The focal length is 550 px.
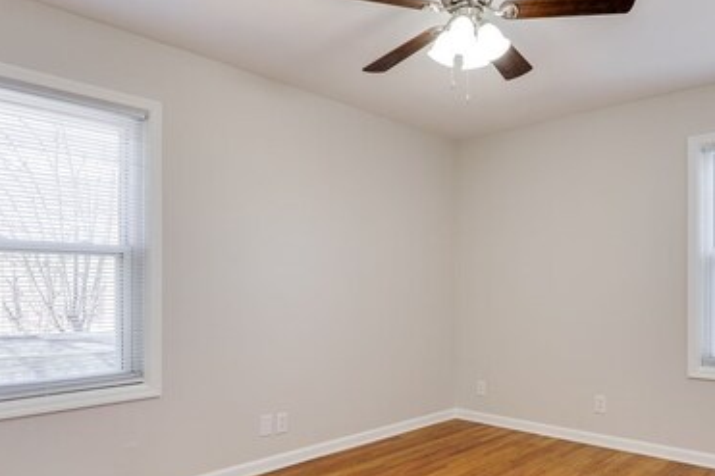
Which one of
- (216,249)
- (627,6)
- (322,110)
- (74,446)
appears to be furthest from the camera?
(322,110)

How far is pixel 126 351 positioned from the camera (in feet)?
10.6

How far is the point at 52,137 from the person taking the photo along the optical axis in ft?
10.0

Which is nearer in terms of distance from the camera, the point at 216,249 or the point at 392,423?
the point at 216,249

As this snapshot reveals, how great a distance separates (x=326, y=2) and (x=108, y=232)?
66.1 inches

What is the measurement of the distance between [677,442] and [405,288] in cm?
238

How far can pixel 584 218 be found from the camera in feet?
13.8

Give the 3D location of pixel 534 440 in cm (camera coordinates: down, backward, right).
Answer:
(161, -414, 142)

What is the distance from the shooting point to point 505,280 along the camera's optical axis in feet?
15.5

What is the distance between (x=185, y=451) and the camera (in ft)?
10.9

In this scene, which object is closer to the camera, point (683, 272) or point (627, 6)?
point (627, 6)

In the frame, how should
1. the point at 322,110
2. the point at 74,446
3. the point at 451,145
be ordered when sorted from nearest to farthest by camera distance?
the point at 74,446, the point at 322,110, the point at 451,145

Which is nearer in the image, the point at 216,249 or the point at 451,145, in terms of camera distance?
the point at 216,249

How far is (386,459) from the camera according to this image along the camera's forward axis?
3783 millimetres

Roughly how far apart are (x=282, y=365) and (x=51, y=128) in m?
1.91

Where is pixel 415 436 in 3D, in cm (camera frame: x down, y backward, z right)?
(163, -437, 48)

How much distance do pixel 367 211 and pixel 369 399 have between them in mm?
1504

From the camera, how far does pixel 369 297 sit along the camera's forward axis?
441 centimetres

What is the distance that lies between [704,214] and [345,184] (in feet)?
8.46

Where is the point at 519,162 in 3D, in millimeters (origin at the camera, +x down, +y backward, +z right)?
(-641, -4704, 1411)

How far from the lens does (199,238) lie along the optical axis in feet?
11.5

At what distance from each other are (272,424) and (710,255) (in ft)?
10.5

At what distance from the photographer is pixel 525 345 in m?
4.52
